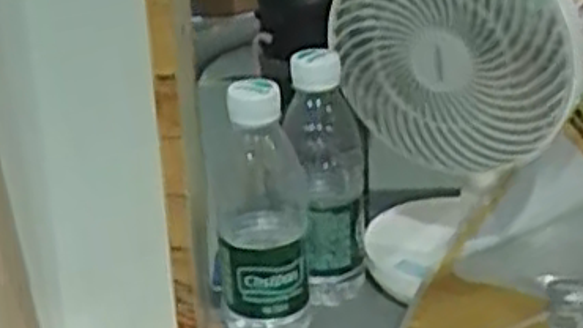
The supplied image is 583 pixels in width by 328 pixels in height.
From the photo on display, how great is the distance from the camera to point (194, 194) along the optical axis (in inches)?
23.71

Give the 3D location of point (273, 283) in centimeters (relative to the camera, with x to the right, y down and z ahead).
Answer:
(-1.2, 7.6, 59.9)

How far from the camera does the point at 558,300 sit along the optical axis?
624 millimetres

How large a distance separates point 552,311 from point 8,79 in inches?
15.36

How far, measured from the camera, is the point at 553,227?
67.3 cm

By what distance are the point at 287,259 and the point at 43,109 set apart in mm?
206

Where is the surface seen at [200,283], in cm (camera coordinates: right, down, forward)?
(-6.2, 8.1, 63.5)

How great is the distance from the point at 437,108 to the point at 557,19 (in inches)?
4.14

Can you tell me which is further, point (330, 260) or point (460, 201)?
point (460, 201)

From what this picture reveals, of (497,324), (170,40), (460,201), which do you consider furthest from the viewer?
(460,201)

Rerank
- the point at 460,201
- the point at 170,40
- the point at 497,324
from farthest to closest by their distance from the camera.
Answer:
1. the point at 460,201
2. the point at 497,324
3. the point at 170,40

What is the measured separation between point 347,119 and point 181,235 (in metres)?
0.145

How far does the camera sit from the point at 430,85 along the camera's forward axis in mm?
607

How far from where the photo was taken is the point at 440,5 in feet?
1.922

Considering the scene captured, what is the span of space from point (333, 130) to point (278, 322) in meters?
0.140

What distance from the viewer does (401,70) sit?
0.625m

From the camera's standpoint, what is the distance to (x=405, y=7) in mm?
598

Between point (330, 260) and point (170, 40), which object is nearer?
point (170, 40)

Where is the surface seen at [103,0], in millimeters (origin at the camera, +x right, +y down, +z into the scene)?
(-118, -103, 581)

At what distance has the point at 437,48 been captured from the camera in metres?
0.580

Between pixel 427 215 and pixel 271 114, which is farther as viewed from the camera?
pixel 427 215

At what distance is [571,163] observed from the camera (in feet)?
2.358

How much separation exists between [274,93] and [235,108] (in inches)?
1.02
